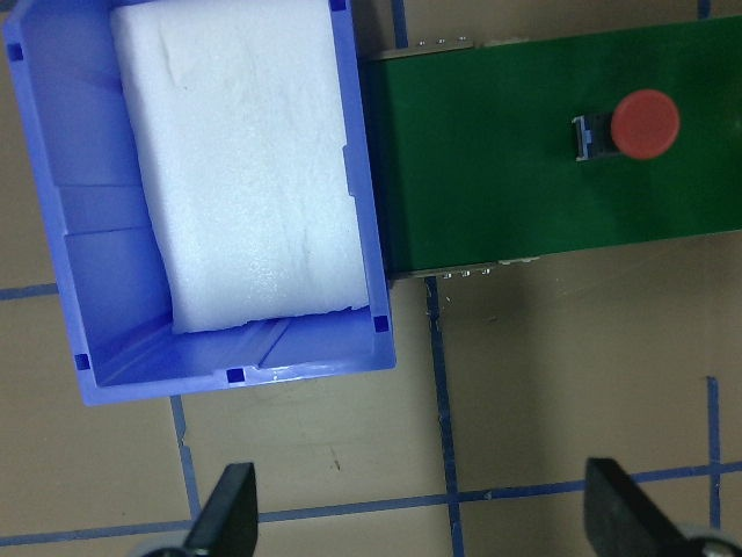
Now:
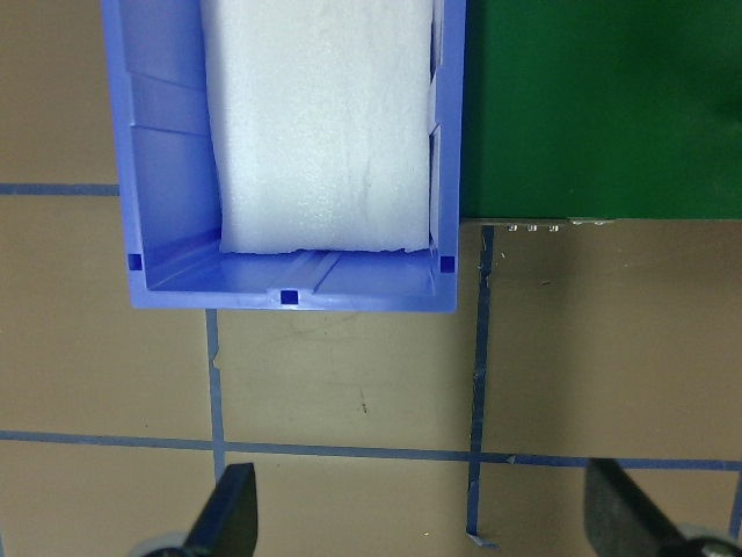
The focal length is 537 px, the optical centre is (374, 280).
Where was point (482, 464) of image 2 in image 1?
[461, 504]
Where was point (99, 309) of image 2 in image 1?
[63, 404]
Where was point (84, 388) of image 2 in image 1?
[57, 485]
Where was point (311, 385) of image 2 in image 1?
[282, 451]
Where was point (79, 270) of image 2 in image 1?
[40, 369]
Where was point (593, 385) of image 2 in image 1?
[553, 412]
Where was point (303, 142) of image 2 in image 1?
[239, 220]
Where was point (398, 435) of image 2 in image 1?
[374, 488]
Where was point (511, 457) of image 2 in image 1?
[488, 493]
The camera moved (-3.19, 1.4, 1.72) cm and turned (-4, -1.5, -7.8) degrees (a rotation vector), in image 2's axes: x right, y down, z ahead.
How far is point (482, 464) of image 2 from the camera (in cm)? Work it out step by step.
In image 1: (461, 504)
Lens distortion: small
Corrected for the turn = (461, 504) rotated by (4, 1.5, 7.8) degrees = (445, 472)
Disparity in x = 445 - 482 = -37 px
Pixels from centre = 445 - 374 = 71 px
Depth = (focal length × move right - pixels from centre × move ahead) / disparity = (537 × (-3.19) - 71 × 1.72) / (-37) = (-1713.03 - 122.12) / (-37) = -1835.15 / (-37) = 49.6 cm
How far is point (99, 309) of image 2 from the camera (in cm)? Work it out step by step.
In image 1: (63, 404)
Lens distortion: small
Corrected for the turn = (63, 404) rotated by (4, 1.5, 7.8) degrees = (74, 323)
Disparity in x = 74 - 99 = -25 px
Pixels from centre = 74 - 374 = -300 px
Depth = (focal length × move right - pixels from centre × move ahead) / disparity = (537 × (-3.19) - (-300) × 1.72) / (-25) = (-1713.03 - (-516)) / (-25) = -1197.03 / (-25) = 47.9 cm
